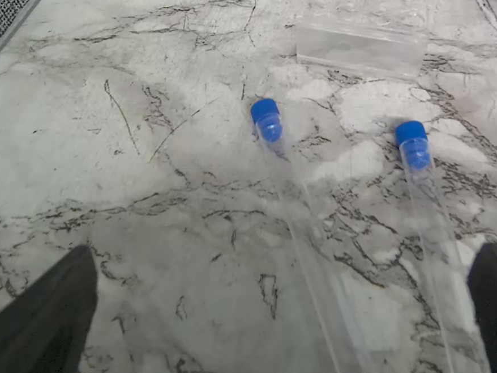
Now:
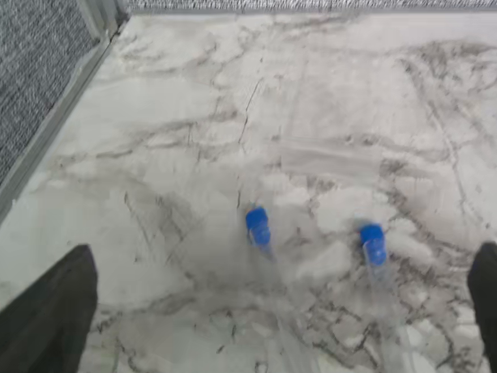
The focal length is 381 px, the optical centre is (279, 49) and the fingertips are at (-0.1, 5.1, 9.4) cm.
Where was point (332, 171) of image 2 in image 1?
[359, 64]
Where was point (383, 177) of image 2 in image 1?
[423, 73]
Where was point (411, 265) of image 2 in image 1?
[460, 171]
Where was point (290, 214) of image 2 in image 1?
[307, 109]
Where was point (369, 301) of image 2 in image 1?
[406, 211]
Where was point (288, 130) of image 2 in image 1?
[305, 18]
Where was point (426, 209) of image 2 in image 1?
[478, 110]
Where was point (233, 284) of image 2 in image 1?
[234, 185]
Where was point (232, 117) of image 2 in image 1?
[237, 3]
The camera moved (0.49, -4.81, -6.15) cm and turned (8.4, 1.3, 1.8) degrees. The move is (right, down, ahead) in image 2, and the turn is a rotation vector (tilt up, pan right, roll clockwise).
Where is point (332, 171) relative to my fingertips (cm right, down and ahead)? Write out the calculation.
In image 1: (359, 64)
Lens distortion: small, but non-square pixels can throw off triangulation
Depth by eye ≈ 30.5 cm
Right of the camera ≈ 4.2 cm
Down from the camera ≈ 9.1 cm
Offset = (right, down, depth) − fingertips = (4.2, 9.1, 30.5) − (-0.1, 5.1, 9.4) = (4.3, 4.0, 21.1) cm
Between the fingers? no
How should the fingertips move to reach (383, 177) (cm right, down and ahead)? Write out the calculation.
In image 1: (423, 73)
Lens distortion: small, but non-square pixels can throw off triangulation
Depth by eye ≈ 30.0 cm
Right of the camera ≈ 8.2 cm
Down from the camera ≈ 9.4 cm
Offset = (right, down, depth) − fingertips = (8.2, 9.4, 30.0) − (-0.1, 5.1, 9.4) = (8.3, 4.3, 20.6) cm
Between the fingers? no
